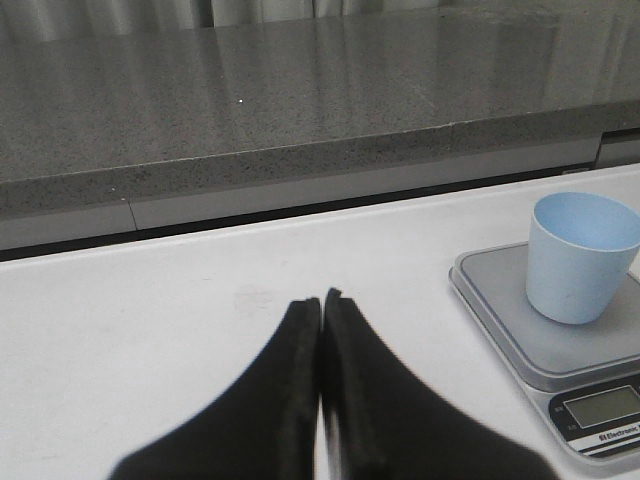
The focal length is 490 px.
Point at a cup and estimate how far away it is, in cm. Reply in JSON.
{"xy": [580, 256], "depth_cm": 33.8}
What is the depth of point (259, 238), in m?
0.559
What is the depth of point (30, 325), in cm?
46.0
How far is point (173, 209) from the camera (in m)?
0.559
